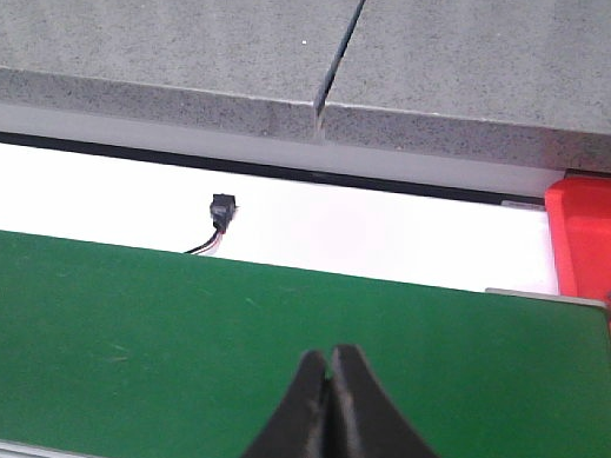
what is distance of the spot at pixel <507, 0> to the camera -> approx. 0.65 metres
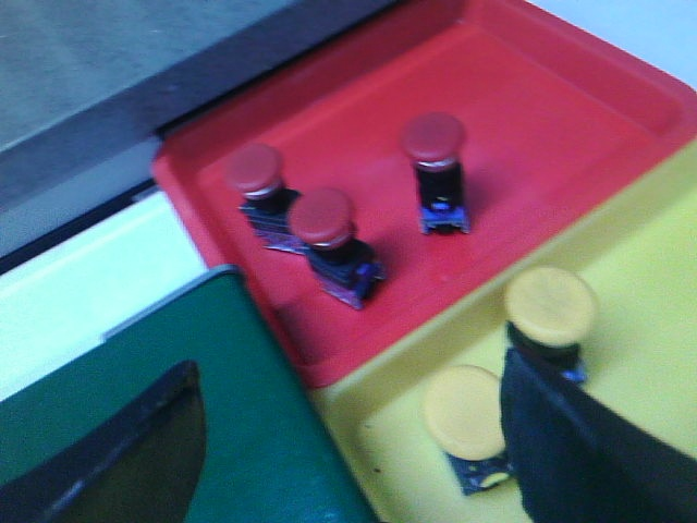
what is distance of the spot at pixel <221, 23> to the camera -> approx. 0.39 metres
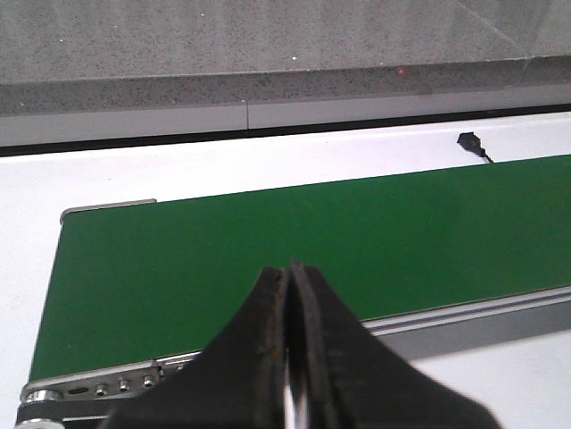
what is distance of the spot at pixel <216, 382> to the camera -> approx. 0.07 metres
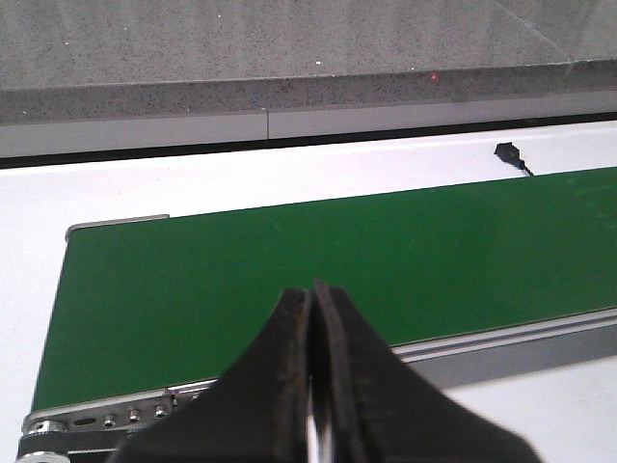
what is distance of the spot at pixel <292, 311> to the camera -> approx. 0.10 metres
